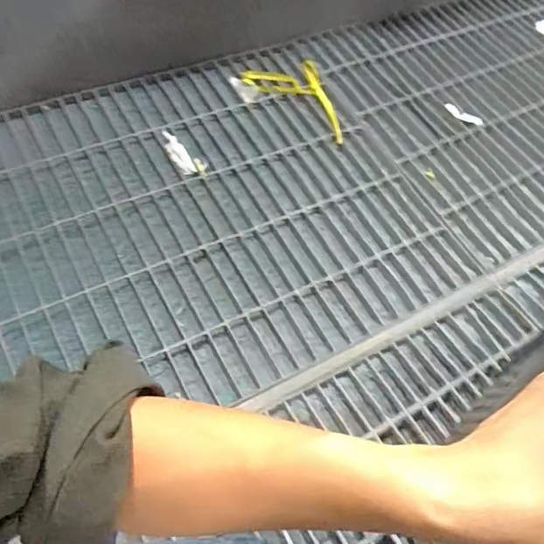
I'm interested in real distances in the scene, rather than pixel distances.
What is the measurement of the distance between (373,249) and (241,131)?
486 mm

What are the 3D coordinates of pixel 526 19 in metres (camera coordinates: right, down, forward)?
(0.869, -0.863, 1.769)

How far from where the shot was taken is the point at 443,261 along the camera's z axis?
4.194 ft

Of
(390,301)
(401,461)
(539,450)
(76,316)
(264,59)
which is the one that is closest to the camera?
(539,450)

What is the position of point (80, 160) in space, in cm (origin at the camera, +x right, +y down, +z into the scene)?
(-45.2, -26.3, 121.9)

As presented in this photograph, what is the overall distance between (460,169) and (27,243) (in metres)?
1.097

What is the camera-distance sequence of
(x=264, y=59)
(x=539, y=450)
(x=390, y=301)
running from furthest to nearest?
(x=264, y=59) → (x=390, y=301) → (x=539, y=450)

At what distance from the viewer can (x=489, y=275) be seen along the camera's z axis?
4.113 feet

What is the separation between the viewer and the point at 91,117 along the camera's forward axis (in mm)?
1307

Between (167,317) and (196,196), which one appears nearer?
(167,317)

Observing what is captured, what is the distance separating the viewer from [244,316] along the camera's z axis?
3.509 ft

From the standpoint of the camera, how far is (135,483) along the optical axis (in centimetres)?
27.7

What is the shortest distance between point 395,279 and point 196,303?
45.3 cm

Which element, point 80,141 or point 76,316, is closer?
point 76,316

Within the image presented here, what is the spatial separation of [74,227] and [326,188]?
1.952ft

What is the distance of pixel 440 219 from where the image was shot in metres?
1.321

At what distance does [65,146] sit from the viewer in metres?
1.226

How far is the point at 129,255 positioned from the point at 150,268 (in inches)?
2.42

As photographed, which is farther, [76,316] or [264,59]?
[264,59]

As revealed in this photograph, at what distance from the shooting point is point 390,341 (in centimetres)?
107.3

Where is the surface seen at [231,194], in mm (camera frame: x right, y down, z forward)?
(-100, -190, 1268)

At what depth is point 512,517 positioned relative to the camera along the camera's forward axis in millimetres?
209

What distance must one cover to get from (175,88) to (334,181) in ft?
1.632
